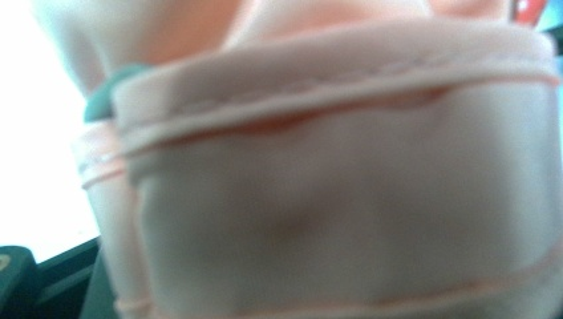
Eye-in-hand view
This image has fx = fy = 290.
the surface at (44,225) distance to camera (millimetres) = 180
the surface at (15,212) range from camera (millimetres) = 181
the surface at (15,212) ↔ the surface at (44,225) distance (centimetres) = 2.1
